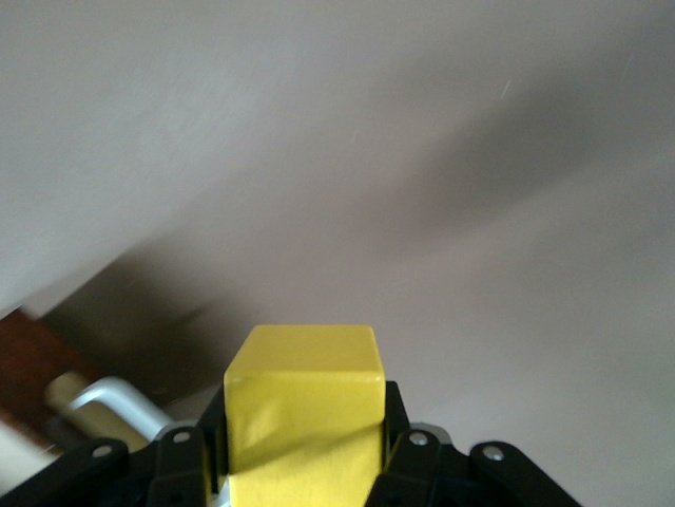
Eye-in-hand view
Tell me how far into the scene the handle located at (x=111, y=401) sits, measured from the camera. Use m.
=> 0.311 m
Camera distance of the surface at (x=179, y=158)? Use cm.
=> 36.8 cm
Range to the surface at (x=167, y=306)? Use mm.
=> 437 mm
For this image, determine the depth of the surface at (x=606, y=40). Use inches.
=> 12.5 in
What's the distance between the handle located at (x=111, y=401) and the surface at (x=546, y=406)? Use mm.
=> 458 mm
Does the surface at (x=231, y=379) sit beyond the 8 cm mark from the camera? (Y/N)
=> Y
